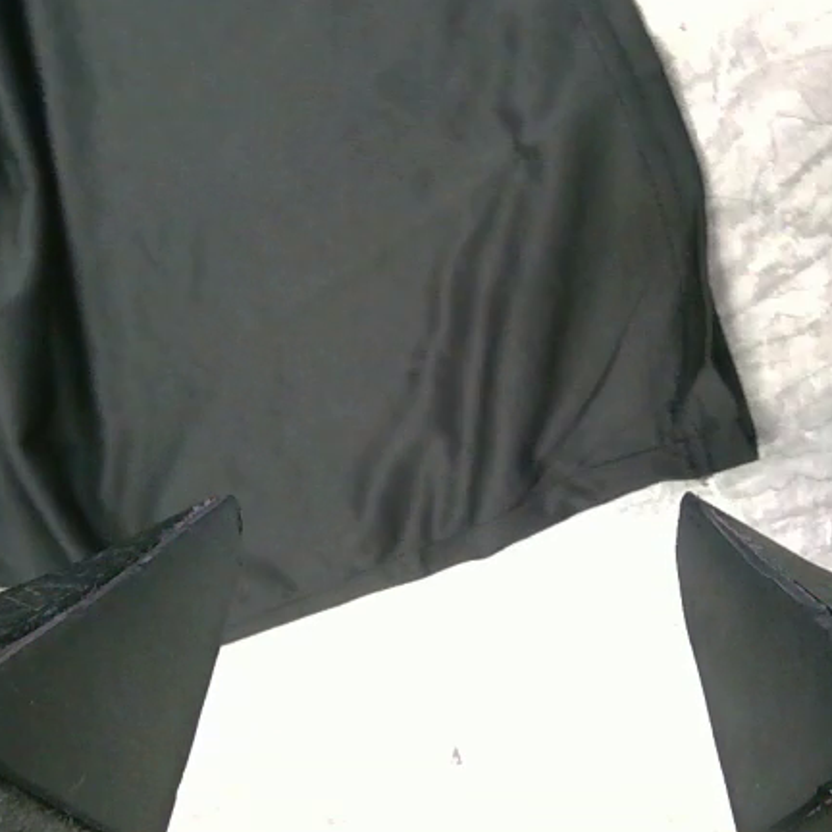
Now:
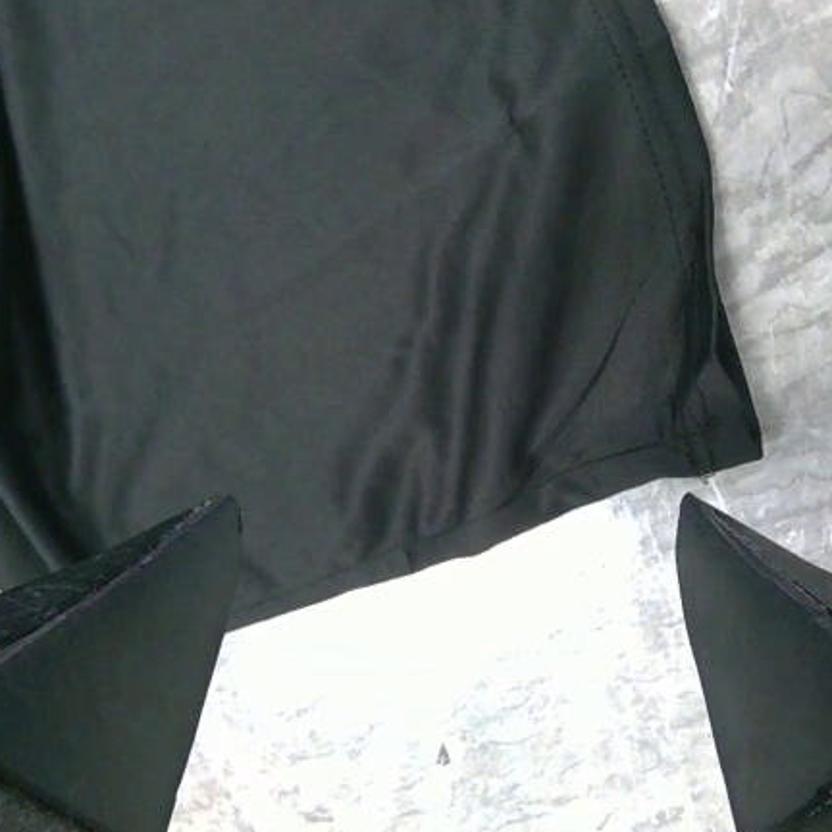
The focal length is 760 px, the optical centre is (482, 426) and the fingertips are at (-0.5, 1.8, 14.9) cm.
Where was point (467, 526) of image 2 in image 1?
[477, 530]
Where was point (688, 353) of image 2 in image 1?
[685, 361]
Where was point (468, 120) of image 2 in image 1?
[478, 147]
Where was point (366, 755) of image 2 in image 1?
[382, 756]
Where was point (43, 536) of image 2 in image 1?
[77, 545]
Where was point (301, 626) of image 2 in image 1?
[320, 629]
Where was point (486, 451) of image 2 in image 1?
[495, 458]
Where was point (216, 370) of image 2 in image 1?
[242, 384]
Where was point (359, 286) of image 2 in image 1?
[375, 302]
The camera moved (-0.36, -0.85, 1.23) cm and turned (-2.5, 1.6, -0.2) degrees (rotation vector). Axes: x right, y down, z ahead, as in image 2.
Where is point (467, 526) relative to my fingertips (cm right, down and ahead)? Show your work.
Same point in image 1: (477, 530)
Lens distortion: small
With the camera's turn undone = (477, 530) rotated by (2.5, -1.6, 0.2) degrees = (456, 496)
Parallax in y = 496 - 526 = -30 px
Pixels from centre = 496 - 426 = 70 px
Depth = (focal length * move down - pixels from centre * move ahead) / parallax = (760 * (-0.85) - 70 * 1.23) / (-30) = (-646 - 86.1) / (-30) = -732.1 / (-30) = 24.4 cm
Right of the camera = (x - centre x) * depth / focal length = (467 - 482) * 24.4 / 760 = -0.5 cm
Down from the camera = (y - centre y) * depth / focal length = (526 - 426) * 24.4 / 760 = 3.2 cm
From the fingertips = (right, down, depth) - fingertips = (-0.5, 3.2, 24.4) - (-0.5, 1.8, 14.9) = (0.0, 1.4, 9.5) cm
Between the fingers? no
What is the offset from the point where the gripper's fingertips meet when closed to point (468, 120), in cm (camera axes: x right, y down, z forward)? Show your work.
Same point in image 1: (478, 147)
Lens distortion: small
With the camera's turn undone = (478, 147) rotated by (2.5, -1.6, 0.2) degrees = (458, 109)
Parallax in y = 109 - 120 = -11 px
Pixels from centre = 109 - 426 = -317 px
Depth = (focal length * move down - pixels from centre * move ahead) / parallax = (760 * (-0.85) - (-317) * 1.23) / (-11) = (-646 - (-389.91)) / (-11) = -256.09 / (-11) = 23.3 cm
Right of the camera = (x - centre x) * depth / focal length = (468 - 482) * 23.3 / 760 = -0.4 cm
Down from the camera = (y - centre y) * depth / focal length = (120 - 426) * 23.3 / 760 = -9.4 cm
From the fingertips = (right, down, depth) - fingertips = (-0.4, -9.4, 23.3) - (-0.5, 1.8, 14.9) = (0.1, -11.2, 8.4) cm
Between the fingers? no
